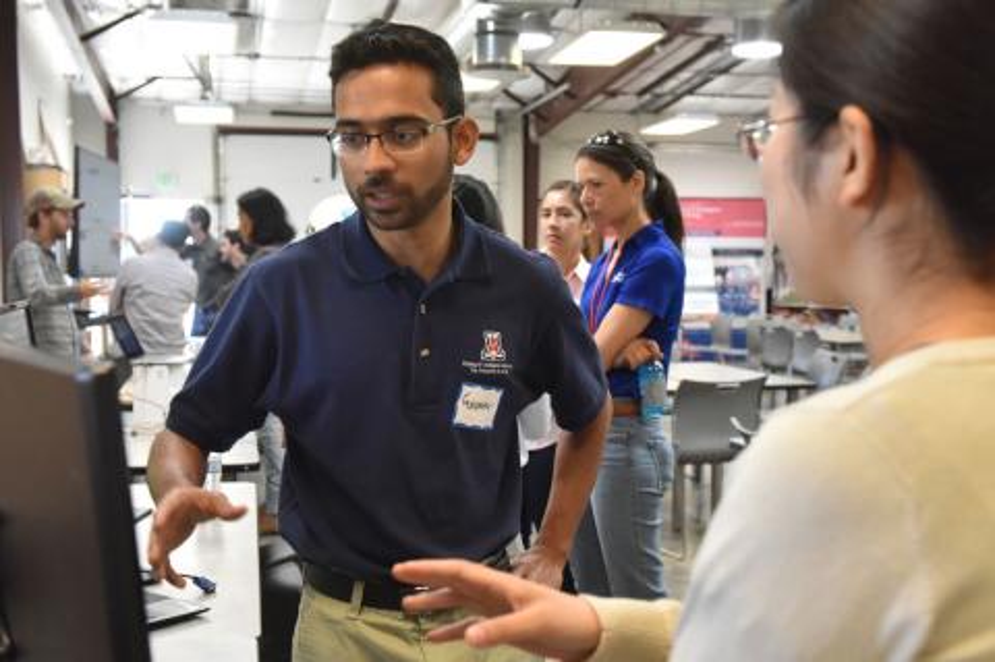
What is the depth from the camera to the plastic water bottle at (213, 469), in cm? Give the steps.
Edges: (215, 453), (212, 489)
Real span parallel to the image plane ~ 10.5 cm
Span in the image = sqrt((215 - 212)**2 + (489 - 453)**2) = 36 px
Focal length ~ 940 px
Distance from the camera = focal length * real span / span in the image = 940 * 10.5 / 36 = 274.2 cm
